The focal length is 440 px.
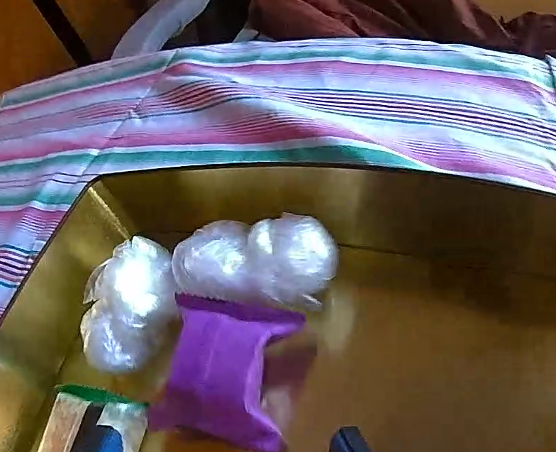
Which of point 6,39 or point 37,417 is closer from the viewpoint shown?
point 37,417

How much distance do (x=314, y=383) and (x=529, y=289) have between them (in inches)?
4.24

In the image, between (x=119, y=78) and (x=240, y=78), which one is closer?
(x=240, y=78)

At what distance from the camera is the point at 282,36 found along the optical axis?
41.2 cm

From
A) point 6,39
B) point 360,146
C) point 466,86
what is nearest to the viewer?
point 360,146

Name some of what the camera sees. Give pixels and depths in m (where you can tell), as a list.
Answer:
- green-edged cracker packet (62, 440)
- purple packet (226, 369): 0.154 m
- striped cloth (368, 106): 0.286 m
- gold tray (474, 404): 0.151 m

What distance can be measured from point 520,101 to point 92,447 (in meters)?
0.305

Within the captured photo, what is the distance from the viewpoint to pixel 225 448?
165 millimetres

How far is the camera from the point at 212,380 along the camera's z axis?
5.99 inches

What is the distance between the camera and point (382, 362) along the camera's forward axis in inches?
6.81

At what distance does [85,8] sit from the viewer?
3.229ft

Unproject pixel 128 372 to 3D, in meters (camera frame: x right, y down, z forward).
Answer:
(-0.074, 0.071, 0.198)

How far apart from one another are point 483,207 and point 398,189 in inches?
1.41

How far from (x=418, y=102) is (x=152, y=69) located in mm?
270

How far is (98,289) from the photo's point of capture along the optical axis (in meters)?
0.196

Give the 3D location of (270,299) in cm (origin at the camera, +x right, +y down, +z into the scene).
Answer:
(-0.3, 3.0, 17.7)

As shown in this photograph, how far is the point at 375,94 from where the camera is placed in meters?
0.292

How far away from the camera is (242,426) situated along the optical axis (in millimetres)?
152
